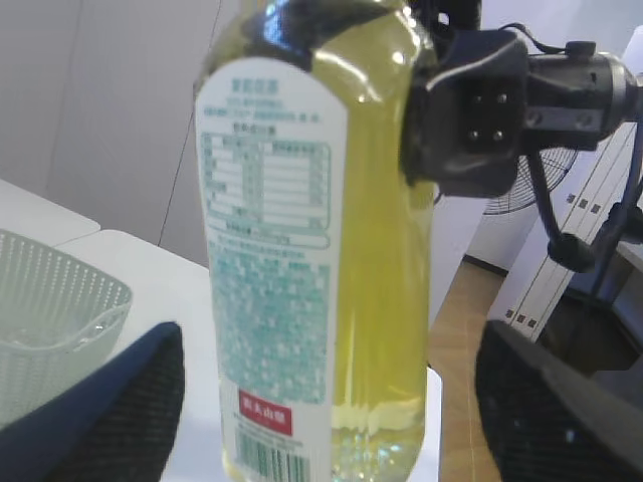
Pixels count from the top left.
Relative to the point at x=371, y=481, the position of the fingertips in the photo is higher.
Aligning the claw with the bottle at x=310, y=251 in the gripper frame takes 5 mm to the left and 24 mm up.
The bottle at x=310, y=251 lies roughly 26 mm from the fingertips.
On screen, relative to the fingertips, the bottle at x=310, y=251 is higher.
